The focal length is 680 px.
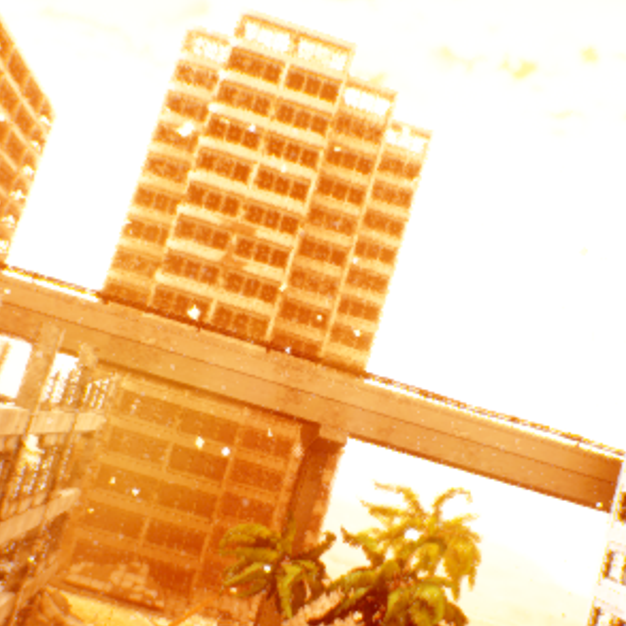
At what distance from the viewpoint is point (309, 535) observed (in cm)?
6285

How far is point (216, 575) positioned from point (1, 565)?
36659mm

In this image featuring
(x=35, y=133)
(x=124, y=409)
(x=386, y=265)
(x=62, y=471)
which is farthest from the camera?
(x=35, y=133)

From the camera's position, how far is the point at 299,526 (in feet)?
131

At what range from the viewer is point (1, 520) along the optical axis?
18.1 metres

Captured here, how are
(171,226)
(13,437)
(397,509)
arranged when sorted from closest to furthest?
(13,437) < (397,509) < (171,226)

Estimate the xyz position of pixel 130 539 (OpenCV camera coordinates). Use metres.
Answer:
(-14.37, 17.92, 51.75)

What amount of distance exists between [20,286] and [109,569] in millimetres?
24097

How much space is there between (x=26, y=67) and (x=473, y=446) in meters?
57.3

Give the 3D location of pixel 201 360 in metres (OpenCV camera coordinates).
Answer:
(-6.19, 2.75, 37.15)

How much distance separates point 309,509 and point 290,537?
6.99 m

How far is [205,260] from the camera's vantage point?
184ft

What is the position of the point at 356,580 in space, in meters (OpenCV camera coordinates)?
(2.01, 12.62, 31.01)

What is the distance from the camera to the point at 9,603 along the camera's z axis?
20820 mm

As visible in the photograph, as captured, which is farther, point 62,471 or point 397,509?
point 397,509

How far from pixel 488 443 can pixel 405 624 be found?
11617mm

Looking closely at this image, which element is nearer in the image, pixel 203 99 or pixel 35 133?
pixel 203 99

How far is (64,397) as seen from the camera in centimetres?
2119

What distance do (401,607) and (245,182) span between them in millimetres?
43037

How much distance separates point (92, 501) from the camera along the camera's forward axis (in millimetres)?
51905

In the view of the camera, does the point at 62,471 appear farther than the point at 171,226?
No

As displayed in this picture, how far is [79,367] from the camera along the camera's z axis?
906 inches

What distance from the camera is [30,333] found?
1442 inches
